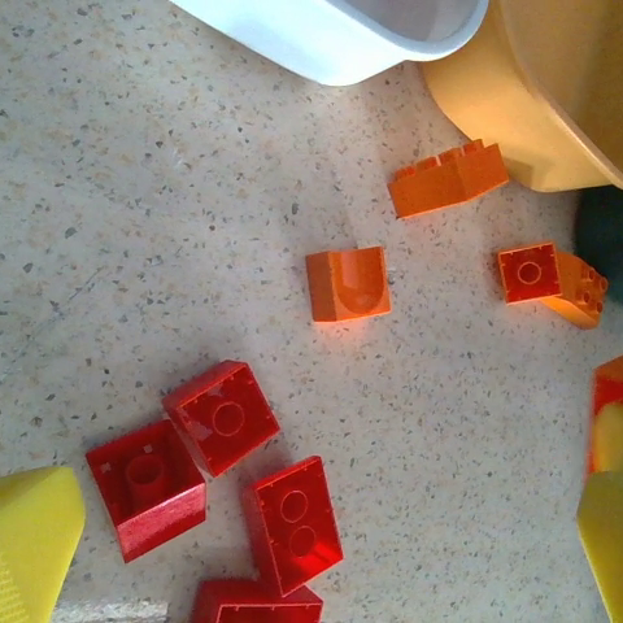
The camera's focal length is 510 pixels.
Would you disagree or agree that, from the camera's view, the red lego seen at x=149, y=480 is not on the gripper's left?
disagree
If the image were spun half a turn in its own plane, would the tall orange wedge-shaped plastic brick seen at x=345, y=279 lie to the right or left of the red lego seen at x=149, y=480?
left
